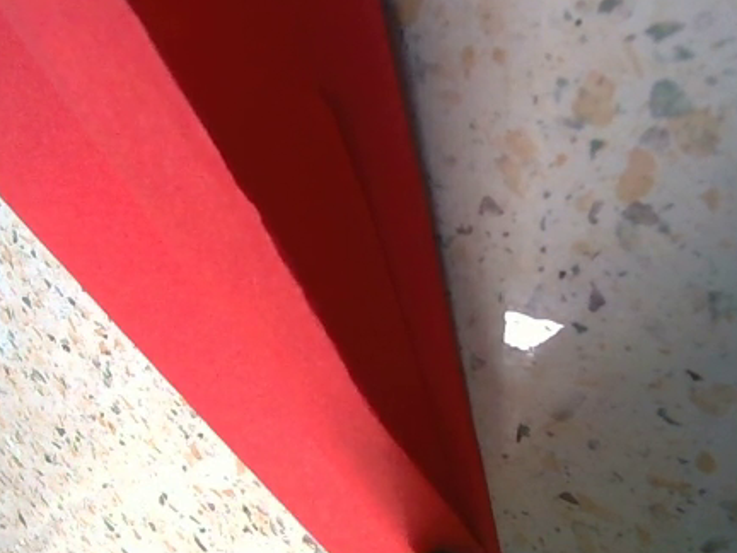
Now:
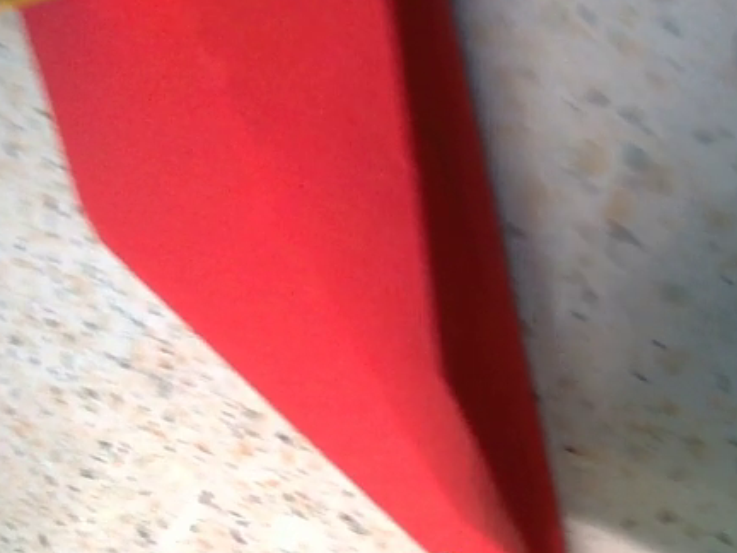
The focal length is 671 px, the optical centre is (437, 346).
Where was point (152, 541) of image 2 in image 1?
[119, 535]
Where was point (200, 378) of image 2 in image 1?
[141, 368]
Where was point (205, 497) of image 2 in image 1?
[161, 497]
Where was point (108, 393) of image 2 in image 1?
[54, 376]
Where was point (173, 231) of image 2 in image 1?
[88, 194]
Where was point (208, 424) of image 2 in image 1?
[155, 420]
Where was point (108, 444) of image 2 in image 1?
[63, 431]
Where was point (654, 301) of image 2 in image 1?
[684, 312]
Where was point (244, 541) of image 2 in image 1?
[206, 549]
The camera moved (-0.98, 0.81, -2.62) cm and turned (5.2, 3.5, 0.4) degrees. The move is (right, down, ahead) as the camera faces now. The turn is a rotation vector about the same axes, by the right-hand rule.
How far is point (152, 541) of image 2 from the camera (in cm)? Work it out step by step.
Match in image 1: (119, 535)
Lens distortion: small
Without the rotation = (119, 535) rotated by (-5.2, -3.5, -0.4) degrees = (58, 613)
Parallax in x = 58 − 152 = -94 px
Pixels from centre = 58 − 437 = -379 px
Depth = (focal length × move right − pixels from centre × move ahead) / parallax = (671 × (-0.98) − (-379) × (-2.62)) / (-94) = (-657.58 − 992.98) / (-94) = -1650.56 / (-94) = 17.6 cm
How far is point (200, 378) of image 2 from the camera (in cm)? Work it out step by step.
Match in image 1: (141, 368)
Lens distortion: small
Without the rotation = (141, 368) rotated by (-5.2, -3.5, -0.4) degrees = (89, 433)
Parallax in x = 89 − 200 = -111 px
Pixels from centre = 89 − 437 = -348 px
Depth = (focal length × move right − pixels from centre × move ahead) / parallax = (671 × (-0.98) − (-348) × (-2.62)) / (-111) = (-657.58 − 911.76) / (-111) = -1569.34 / (-111) = 14.1 cm
